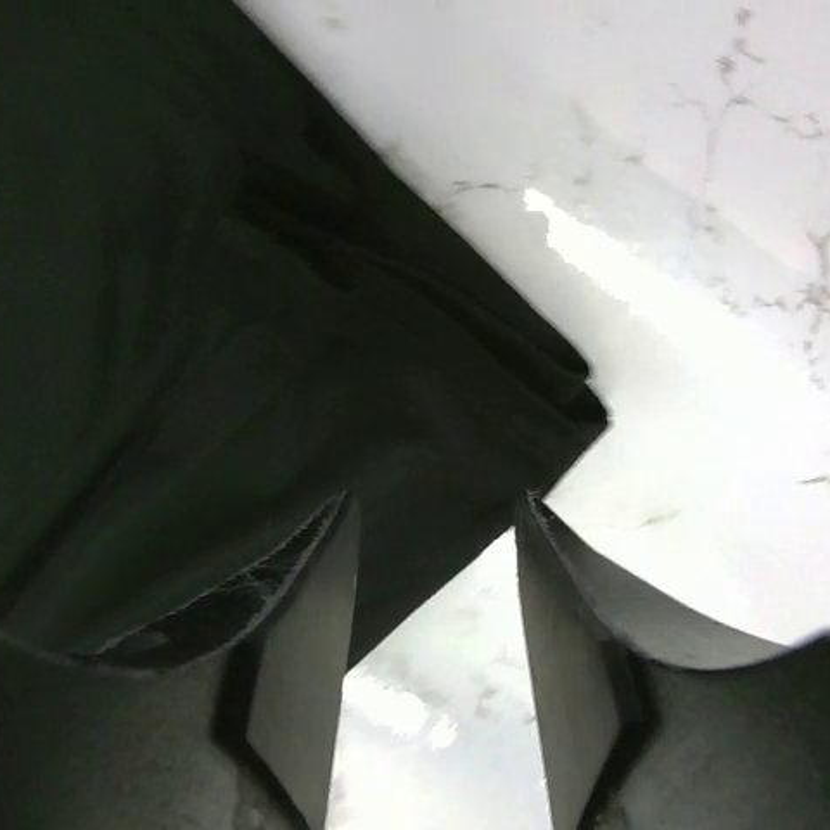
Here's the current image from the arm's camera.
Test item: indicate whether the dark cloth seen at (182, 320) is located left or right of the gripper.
left
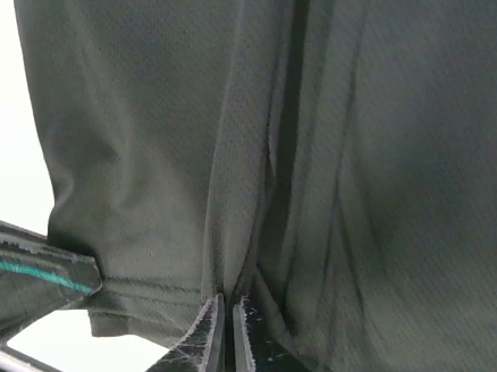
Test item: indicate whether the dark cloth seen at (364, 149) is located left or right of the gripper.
right
